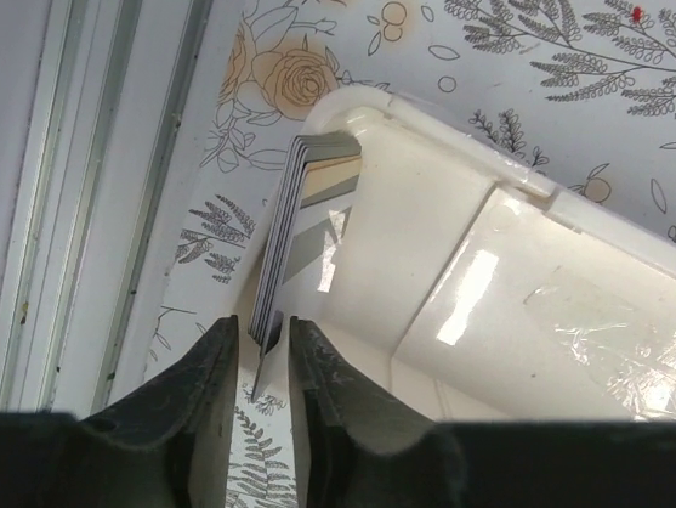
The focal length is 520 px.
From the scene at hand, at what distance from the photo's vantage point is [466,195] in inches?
8.21

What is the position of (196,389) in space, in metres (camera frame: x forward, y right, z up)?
(0.088, -0.025, -0.023)

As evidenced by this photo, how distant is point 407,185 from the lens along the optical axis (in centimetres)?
20.9

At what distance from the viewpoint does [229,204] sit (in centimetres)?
21.7

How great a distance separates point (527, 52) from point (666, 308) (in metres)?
0.111

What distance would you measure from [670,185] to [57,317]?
0.938ft

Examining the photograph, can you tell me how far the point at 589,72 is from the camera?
19.9cm

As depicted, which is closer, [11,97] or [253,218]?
[253,218]

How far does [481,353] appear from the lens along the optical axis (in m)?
0.224

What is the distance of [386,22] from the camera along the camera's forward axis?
7.75 inches

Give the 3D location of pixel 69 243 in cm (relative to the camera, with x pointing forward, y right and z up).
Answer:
(25.2, -13.7, 0.5)

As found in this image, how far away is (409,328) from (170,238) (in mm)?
113

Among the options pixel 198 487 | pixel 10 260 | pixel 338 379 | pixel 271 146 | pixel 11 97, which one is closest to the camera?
pixel 198 487

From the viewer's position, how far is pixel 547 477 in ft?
0.107

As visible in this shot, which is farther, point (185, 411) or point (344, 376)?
point (344, 376)

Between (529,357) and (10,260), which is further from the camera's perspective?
(10,260)

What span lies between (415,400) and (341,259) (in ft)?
0.209

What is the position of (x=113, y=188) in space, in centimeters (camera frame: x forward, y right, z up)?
(23.7, -10.7, 3.1)

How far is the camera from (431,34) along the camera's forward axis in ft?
0.647

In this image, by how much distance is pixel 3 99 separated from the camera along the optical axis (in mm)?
233

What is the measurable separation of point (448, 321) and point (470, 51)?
0.104 m

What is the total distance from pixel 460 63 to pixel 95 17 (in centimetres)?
15.9

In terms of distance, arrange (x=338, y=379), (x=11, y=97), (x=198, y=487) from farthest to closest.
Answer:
(x=11, y=97) > (x=338, y=379) > (x=198, y=487)
